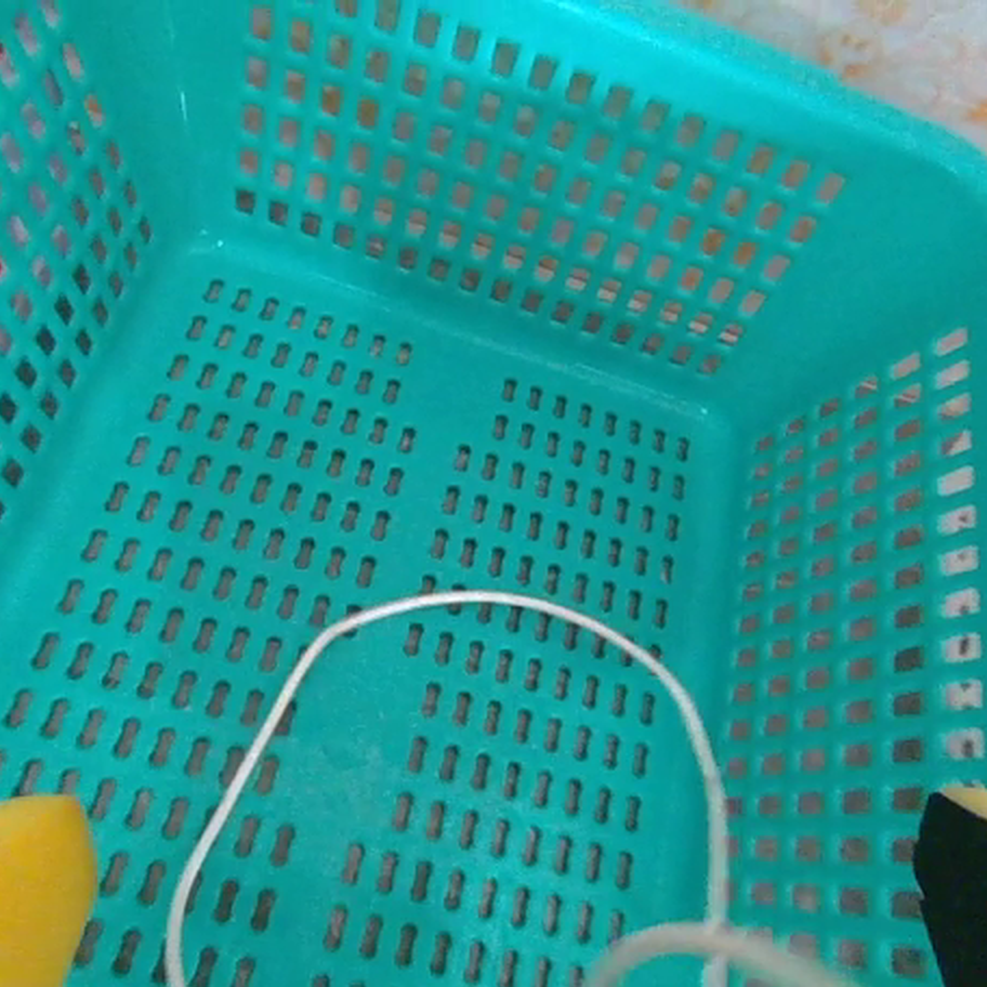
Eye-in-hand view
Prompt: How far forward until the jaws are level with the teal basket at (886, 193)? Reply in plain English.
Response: For the fingertips to be even with the teal basket at (886, 193), the arm must advance 17.3 centimeters.

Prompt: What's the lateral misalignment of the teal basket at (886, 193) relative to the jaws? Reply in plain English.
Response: The left/right displacement of the teal basket at (886, 193) relative to the tool tip is 10.3 centimeters to the right.

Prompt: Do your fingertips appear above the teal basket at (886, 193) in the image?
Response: No.

